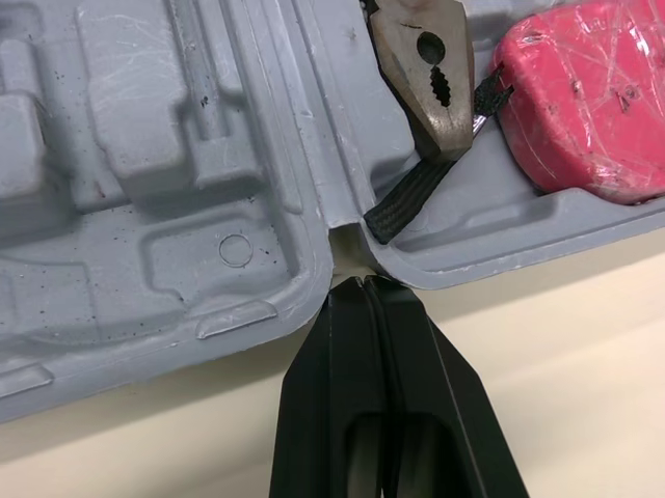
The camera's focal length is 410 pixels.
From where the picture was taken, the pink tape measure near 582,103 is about 10 centimetres away.
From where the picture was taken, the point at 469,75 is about 10 centimetres away.
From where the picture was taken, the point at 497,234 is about 10 centimetres away.
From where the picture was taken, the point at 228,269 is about 10 centimetres away.
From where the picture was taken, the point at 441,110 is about 10 centimetres away.
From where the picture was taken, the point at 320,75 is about 9 centimetres away.
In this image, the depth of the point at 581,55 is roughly 11 centimetres.
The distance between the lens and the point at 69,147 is 9 centimetres.
